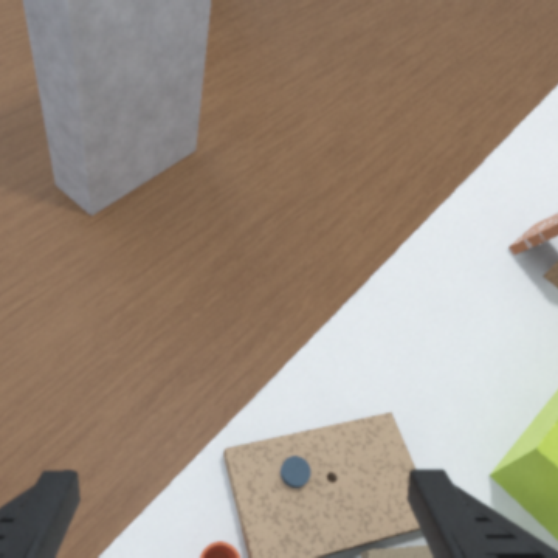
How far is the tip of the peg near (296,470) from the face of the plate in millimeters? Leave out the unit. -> 7
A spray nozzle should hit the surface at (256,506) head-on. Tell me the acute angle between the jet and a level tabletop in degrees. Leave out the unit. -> 90
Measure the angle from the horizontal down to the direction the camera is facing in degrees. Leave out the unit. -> 53
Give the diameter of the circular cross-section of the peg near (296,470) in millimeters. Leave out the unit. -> 24
